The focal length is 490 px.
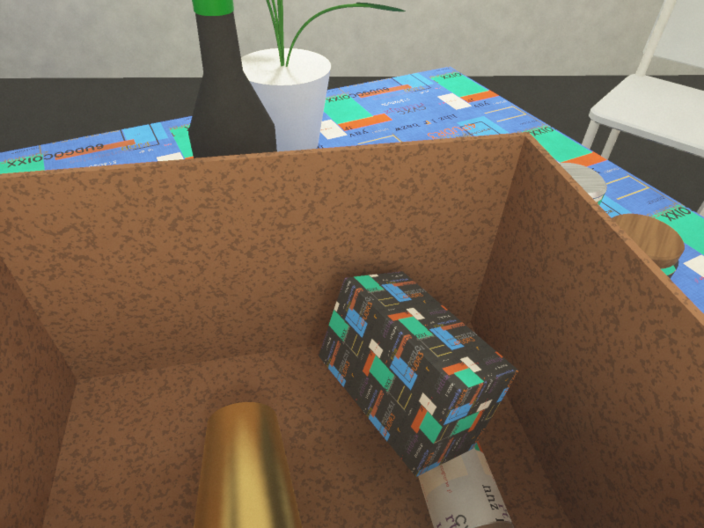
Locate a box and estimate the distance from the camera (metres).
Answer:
(414, 368), 0.318 metres

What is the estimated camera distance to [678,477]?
0.862 ft

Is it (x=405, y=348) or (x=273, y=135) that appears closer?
(x=405, y=348)

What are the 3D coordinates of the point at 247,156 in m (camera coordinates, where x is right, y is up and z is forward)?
(-0.072, 0.075, 0.340)

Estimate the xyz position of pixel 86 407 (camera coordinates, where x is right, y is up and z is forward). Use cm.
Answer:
(-23.5, -12.7, 43.4)

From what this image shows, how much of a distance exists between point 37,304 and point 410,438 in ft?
1.000

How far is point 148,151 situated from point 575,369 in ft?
2.221

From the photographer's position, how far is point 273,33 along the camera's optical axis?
101.05 inches

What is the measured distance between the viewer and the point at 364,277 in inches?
14.84

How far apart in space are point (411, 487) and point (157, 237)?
0.277 m

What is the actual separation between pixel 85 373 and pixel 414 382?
31.6 cm

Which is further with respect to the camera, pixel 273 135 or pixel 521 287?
pixel 273 135

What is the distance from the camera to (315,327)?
0.474 meters

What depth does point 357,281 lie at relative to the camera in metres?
0.369

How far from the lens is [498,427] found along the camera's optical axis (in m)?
0.431

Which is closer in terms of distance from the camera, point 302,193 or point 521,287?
point 302,193

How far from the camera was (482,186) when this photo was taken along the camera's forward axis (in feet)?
1.302

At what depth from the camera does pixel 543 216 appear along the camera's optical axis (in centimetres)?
36.1
